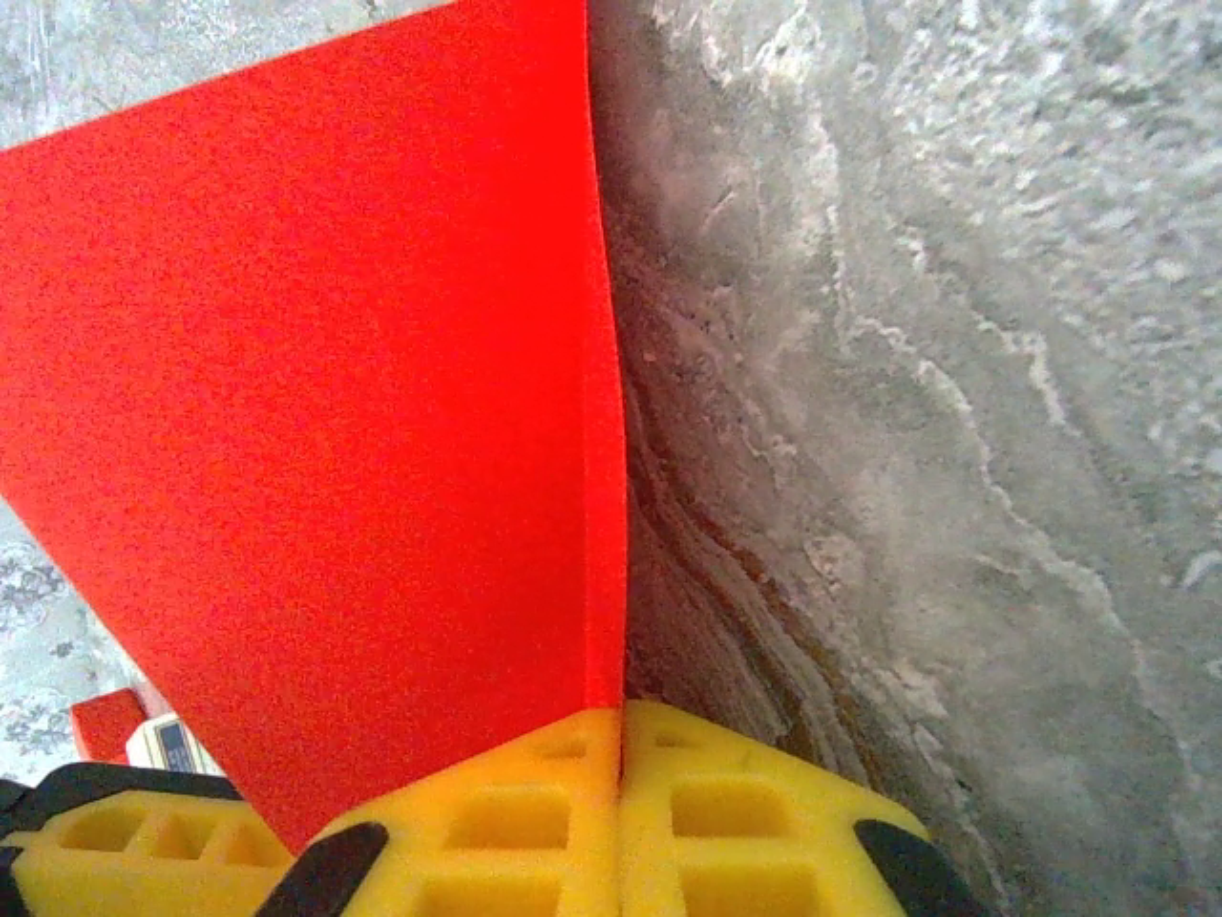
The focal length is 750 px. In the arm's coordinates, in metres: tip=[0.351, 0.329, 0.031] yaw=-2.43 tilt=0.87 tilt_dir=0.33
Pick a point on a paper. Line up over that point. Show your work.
Paper: pixel (346, 423)
Going straight down, the gripper lands at: (686, 709)
Error right in the picture ≈ -0.029 m
Error up in the picture ≈ 0.040 m
Picture right, in the arm's axes = (cos(yaw), sin(yaw)) = (cos(-2.43), sin(-2.43)) = (-0.757, -0.653)
Picture up, in the arm's axes = (-sin(yaw), cos(yaw)) = (0.653, -0.757)
Move = error right * picture right + error up * picture up = -0.029 * (-0.757, -0.653) + 0.040 * (0.653, -0.757) = (0.048, -0.011) m
New position = tip + move = (0.351, 0.329) + (0.048, -0.011) = (0.399, 0.318) m
Distance to move = sqrt(0.048^2 + (-0.011)^2) = 0.049 m
Lined up to begin with (within 0.02 m)? 0.049 >= 0.02, so no
